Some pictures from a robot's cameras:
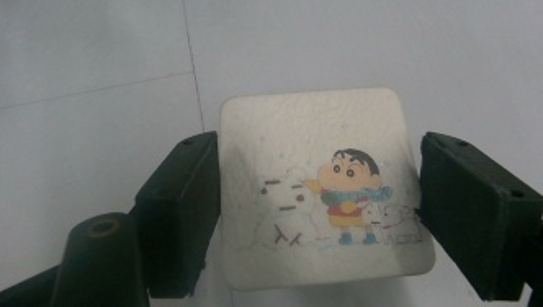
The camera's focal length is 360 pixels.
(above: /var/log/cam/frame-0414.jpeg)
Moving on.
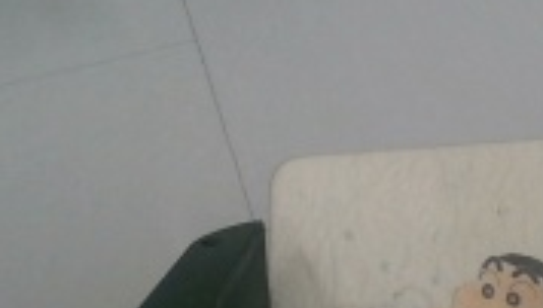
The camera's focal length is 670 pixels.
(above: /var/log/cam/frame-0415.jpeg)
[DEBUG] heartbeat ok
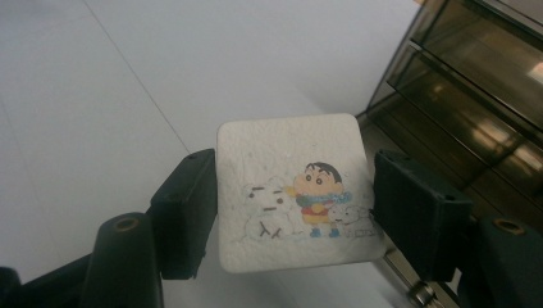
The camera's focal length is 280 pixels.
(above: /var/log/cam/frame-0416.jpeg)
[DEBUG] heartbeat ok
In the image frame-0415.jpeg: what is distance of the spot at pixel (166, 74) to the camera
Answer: approximately 22.7cm
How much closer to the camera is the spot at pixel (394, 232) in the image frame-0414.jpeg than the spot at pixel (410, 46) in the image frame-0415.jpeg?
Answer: 14.2cm
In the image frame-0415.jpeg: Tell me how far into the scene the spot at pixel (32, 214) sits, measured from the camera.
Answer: approximately 19.9cm
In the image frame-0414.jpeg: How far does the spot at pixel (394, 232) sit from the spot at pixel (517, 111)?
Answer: approximately 10.9cm
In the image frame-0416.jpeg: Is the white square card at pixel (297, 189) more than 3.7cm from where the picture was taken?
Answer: yes
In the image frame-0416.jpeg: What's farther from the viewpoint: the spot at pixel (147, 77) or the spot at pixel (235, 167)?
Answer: the spot at pixel (147, 77)
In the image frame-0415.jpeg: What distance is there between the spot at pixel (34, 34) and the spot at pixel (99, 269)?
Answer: approximately 9.6cm
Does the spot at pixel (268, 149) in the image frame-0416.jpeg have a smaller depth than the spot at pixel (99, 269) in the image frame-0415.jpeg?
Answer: yes
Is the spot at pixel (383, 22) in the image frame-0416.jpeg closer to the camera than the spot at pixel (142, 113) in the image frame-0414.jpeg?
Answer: no
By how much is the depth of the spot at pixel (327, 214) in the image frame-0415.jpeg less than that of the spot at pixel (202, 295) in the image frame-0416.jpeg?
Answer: 5.7cm
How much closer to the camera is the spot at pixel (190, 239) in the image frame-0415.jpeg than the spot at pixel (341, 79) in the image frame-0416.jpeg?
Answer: 5.1cm
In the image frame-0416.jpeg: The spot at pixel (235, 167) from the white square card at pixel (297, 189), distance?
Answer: approximately 2.1cm
